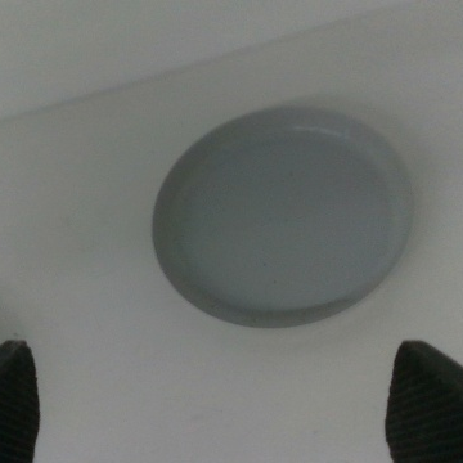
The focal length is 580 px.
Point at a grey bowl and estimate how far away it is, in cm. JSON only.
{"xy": [282, 214], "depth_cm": 43.1}
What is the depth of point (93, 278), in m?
0.462
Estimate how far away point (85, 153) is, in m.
0.534
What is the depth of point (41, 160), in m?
0.546
